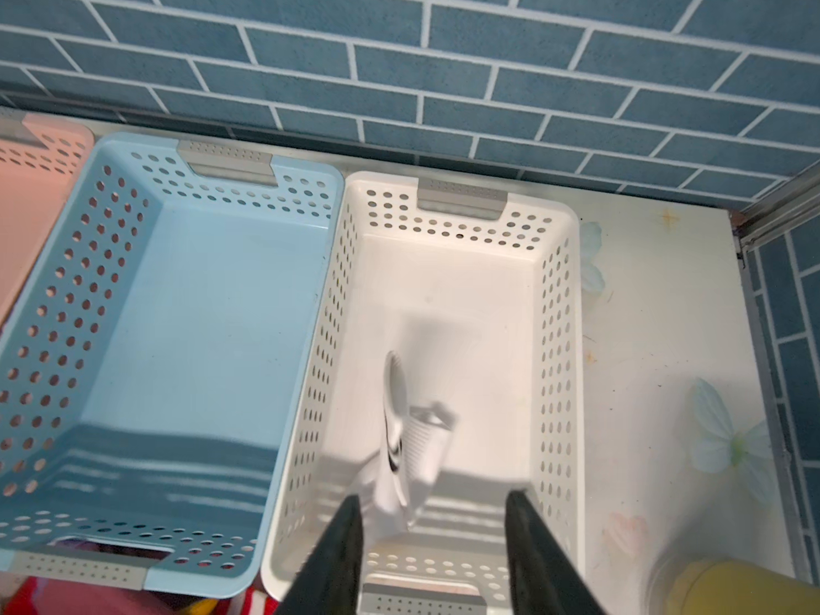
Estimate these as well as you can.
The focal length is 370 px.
Q: How far is the white basket at [454, 289] from my fingertips?
A: 30.5 cm
